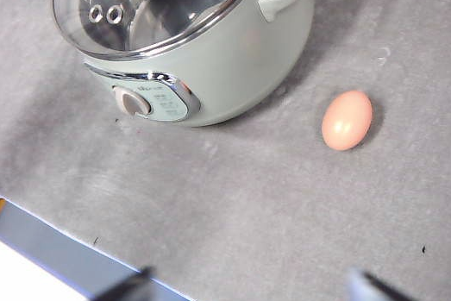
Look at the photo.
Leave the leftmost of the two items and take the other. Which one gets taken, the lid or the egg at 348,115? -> the egg
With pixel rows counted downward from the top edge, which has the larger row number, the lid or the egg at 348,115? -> the egg
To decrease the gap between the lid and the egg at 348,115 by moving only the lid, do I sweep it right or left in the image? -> right
